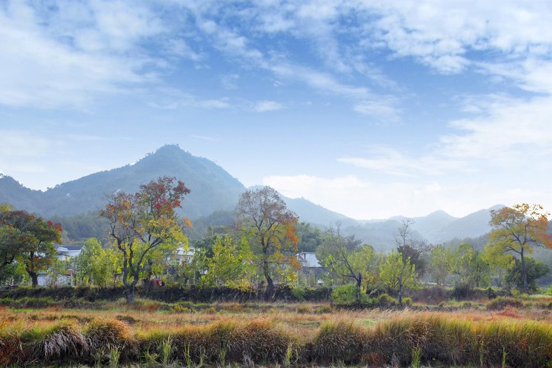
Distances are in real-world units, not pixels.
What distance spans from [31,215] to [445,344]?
29.8m

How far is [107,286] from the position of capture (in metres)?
28.2

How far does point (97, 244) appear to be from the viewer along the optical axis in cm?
3550

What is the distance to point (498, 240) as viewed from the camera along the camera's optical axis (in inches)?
1529

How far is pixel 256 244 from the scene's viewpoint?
30422 mm

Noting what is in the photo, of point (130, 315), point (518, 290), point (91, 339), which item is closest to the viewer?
point (91, 339)

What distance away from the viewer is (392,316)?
42.4 ft

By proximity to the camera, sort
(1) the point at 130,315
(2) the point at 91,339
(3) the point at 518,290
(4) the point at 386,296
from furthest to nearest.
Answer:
(3) the point at 518,290 > (4) the point at 386,296 > (1) the point at 130,315 > (2) the point at 91,339

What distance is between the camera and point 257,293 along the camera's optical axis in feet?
95.0

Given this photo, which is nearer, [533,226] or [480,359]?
[480,359]

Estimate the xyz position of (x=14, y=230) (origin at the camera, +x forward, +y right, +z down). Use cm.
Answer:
(2652, -1799, 317)

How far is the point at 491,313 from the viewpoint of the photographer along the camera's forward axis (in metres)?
21.8

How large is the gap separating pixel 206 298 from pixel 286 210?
29.4ft

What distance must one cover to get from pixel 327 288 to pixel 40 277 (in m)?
40.1

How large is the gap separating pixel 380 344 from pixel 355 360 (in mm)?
955

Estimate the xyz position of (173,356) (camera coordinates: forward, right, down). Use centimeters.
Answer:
(1115, -297, 499)

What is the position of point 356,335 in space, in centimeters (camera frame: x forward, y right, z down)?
(1187, 248, 467)

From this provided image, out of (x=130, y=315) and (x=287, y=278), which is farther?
(x=287, y=278)

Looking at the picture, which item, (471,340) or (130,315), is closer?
(471,340)

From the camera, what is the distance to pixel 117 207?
2566 centimetres

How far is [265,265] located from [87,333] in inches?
728

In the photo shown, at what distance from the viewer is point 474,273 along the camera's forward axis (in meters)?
37.0

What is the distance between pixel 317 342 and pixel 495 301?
2093 centimetres
